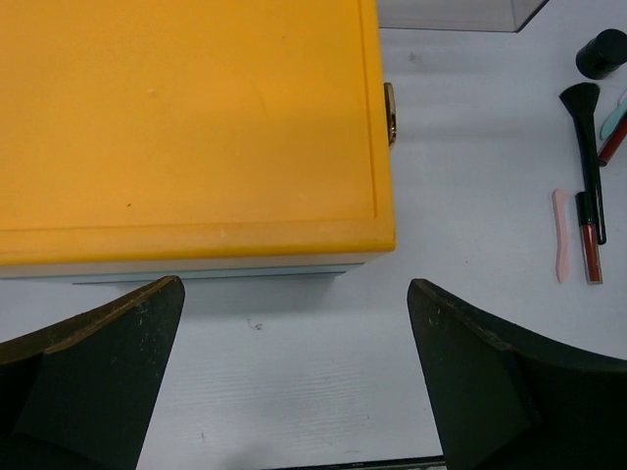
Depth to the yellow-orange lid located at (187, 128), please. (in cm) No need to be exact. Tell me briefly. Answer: It's roughly 18 centimetres from the lens.
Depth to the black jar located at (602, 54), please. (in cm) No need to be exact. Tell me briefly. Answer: It's roughly 43 centimetres from the lens.
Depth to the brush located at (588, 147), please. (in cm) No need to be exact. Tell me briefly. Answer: It's roughly 43 centimetres from the lens.
